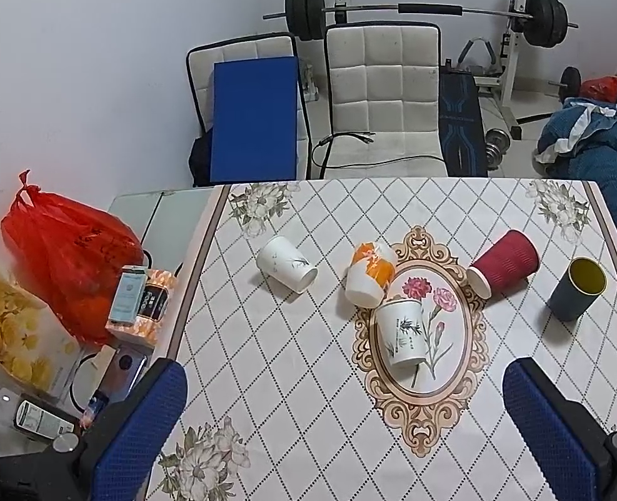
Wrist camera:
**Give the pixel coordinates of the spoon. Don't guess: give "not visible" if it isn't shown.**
not visible

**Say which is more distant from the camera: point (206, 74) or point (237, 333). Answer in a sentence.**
Of point (206, 74) and point (237, 333), the one farther from the camera is point (206, 74).

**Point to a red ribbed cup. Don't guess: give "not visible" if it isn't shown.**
(506, 261)

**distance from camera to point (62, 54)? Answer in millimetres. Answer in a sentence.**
The estimated depth of point (62, 54) from the camera is 625 mm.

